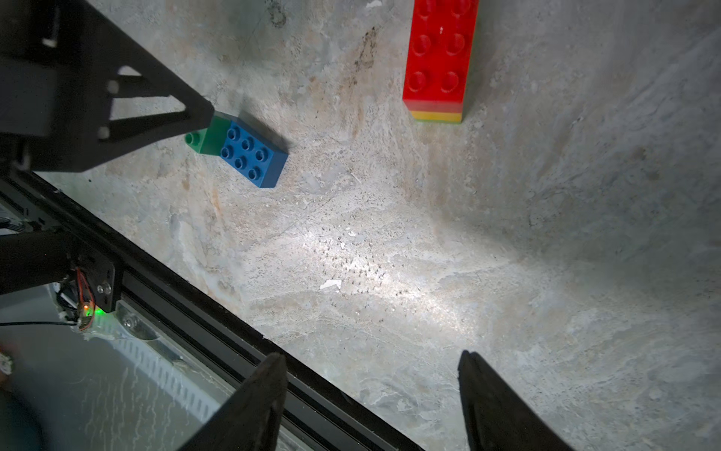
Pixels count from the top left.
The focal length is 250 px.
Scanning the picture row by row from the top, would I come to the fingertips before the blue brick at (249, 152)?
No.
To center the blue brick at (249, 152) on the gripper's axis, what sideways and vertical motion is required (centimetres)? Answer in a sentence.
The alignment correction needed for the blue brick at (249, 152) in the gripper's own frame is 9.5 cm to the left and 4.4 cm up.
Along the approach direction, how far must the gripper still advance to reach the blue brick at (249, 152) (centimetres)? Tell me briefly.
The blue brick at (249, 152): 14.2 cm.
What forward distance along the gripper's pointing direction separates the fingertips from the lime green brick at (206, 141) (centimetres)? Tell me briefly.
Approximately 13.9 cm.
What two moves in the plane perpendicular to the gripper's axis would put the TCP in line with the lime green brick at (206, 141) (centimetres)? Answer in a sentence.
The gripper should go 12.5 cm to the left and 5.3 cm up.
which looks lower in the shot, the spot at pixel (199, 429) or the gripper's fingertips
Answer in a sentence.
In the shot, the spot at pixel (199, 429) appears lower than the gripper's fingertips.
